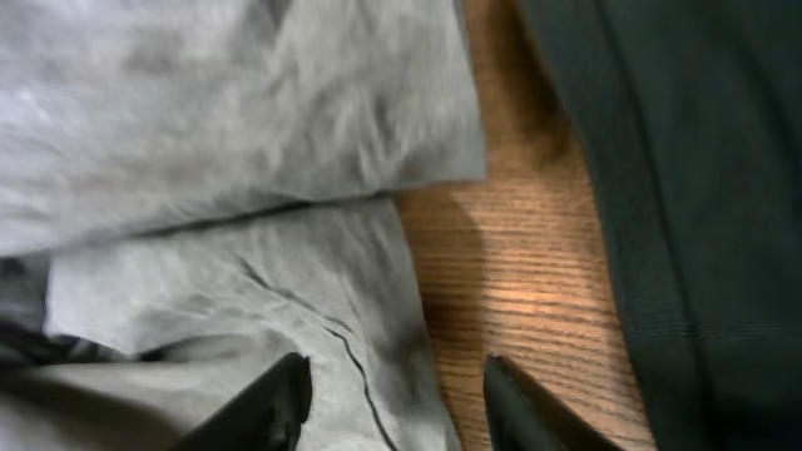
Operator: Which way should the end effector shift to line up with the grey cloth at (207, 112), left or right? Reply in plain English.
Robot: The answer is left.
Operator: how far till the fingertips are even with the grey cloth at (207, 112)
(in m) Reply in plain English.
Robot: Around 0.078 m to go.
